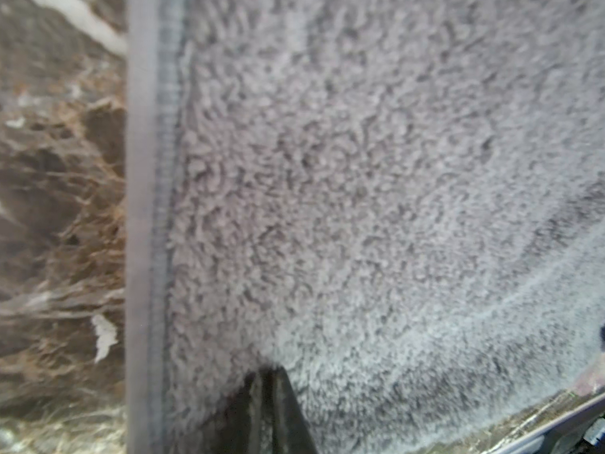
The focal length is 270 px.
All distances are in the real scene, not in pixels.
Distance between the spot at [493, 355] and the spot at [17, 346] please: ~17.6 centimeters
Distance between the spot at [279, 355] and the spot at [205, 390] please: ~2.7 centimeters
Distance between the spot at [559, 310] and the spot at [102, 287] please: ~18.7 centimeters
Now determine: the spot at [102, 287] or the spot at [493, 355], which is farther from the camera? the spot at [493, 355]
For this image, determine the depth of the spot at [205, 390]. ~8.4 centimeters
